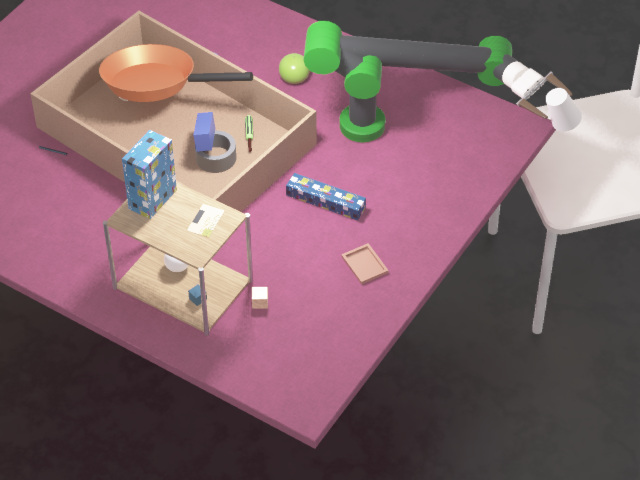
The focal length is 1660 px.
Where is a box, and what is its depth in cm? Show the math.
Pixel: (149, 174)
Opposite edges: (145, 134), (153, 215)
Size in the image = sqrt((153 - 145)^2 + (215 - 134)^2) = 81 px
Real size ≈ 18.8 cm
Distance from the camera = focal length * real size / size in the image = 1660 * 18.8 / 81 = 385.3 cm
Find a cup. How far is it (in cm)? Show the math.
Pixel: (563, 110)
Opposite edges: (552, 90), (571, 128)
Size in the image = sqrt((571 - 552)^2 + (128 - 90)^2) = 42 px
Real size ≈ 10.9 cm
Distance from the camera = focal length * real size / size in the image = 1660 * 10.9 / 42 = 430.8 cm
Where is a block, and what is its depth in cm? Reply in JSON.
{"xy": [259, 297], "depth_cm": 385.1}
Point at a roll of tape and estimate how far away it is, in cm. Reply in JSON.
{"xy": [219, 160], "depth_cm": 412.3}
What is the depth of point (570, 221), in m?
4.290
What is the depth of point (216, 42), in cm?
447.2
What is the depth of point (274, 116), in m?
4.252
